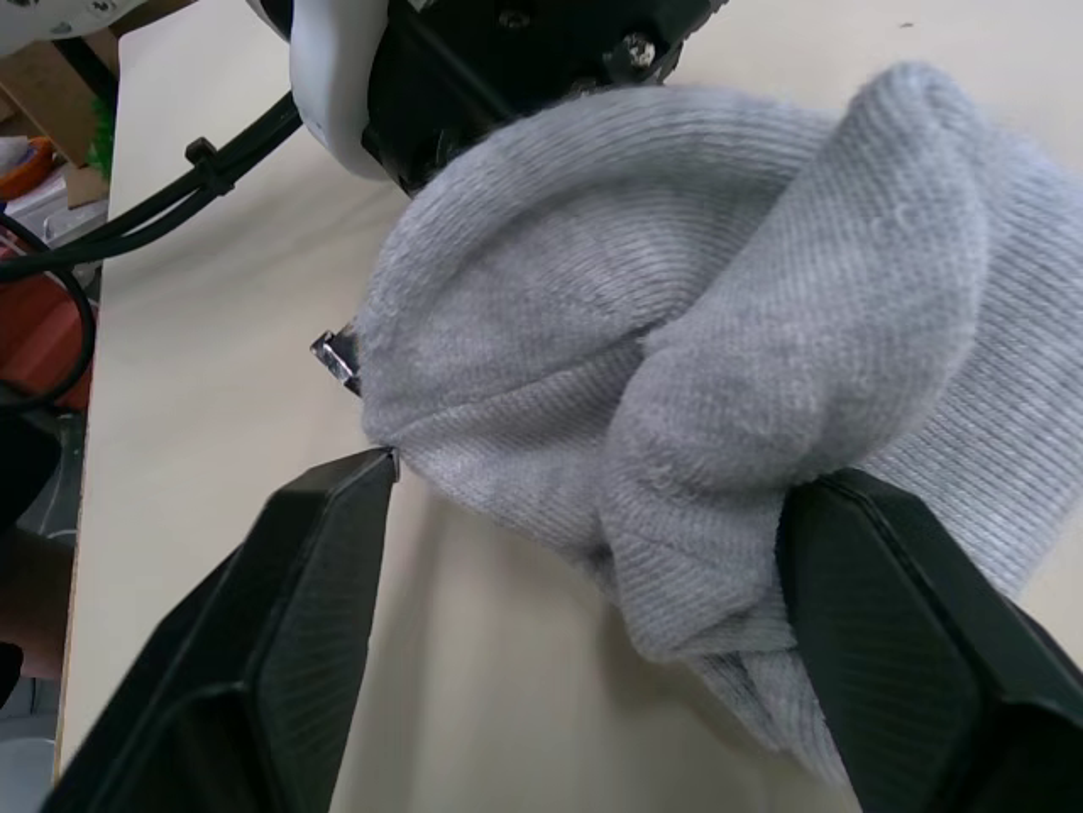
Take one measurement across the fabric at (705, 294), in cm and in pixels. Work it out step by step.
Real span ≈ 8.9 cm
Edge pixels: (501, 131), (1038, 559)
Span in pixels = √((1038 − 501)² + (559 − 131)²) = 687 px
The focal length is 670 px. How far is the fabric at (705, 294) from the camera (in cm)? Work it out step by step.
Depth = focal length × real span ÷ span in pixels = 670 × 8.9 ÷ 687 = 8.7 cm
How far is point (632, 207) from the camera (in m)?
0.086
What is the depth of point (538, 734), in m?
0.115
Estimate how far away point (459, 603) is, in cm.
13.4
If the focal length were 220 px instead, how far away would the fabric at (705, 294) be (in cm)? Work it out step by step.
Depth = focal length × real span ÷ span in pixels = 220 × 8.9 ÷ 687 = 2.9 cm
